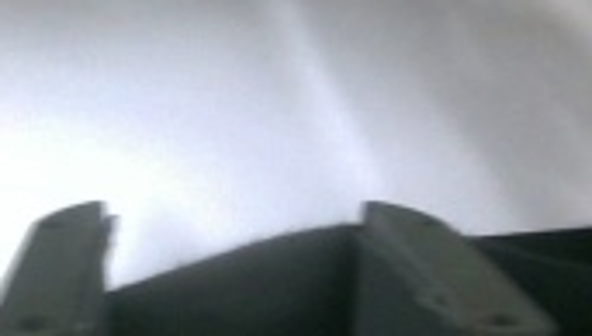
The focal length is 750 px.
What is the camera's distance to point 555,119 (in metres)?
0.144

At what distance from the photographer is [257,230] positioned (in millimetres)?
115

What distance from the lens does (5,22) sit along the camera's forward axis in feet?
0.467

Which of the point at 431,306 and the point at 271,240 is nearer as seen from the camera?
the point at 431,306

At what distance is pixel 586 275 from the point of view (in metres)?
0.110

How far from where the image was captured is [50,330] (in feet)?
0.229

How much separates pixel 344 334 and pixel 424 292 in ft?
0.072

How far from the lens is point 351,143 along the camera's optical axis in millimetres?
132

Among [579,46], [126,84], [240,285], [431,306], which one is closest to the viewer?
[431,306]

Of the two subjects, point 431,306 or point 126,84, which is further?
point 126,84

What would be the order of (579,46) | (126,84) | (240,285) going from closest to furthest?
1. (240,285)
2. (126,84)
3. (579,46)

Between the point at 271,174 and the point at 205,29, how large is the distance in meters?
0.039

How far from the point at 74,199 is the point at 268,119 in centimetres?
3.7

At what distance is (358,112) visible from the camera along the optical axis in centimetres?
13.8

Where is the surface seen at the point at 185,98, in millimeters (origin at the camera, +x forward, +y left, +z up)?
(133, 20, 12)

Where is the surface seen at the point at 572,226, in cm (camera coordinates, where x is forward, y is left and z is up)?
(12.5, -4.2, -0.9)

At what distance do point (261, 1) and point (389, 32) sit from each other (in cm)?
2.6

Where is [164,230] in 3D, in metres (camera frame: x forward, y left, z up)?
(0.111, 0.020, -0.009)

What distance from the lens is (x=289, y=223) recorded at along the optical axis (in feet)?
0.384

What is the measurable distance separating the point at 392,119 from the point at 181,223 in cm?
4.5

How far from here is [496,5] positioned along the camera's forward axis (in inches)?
6.51
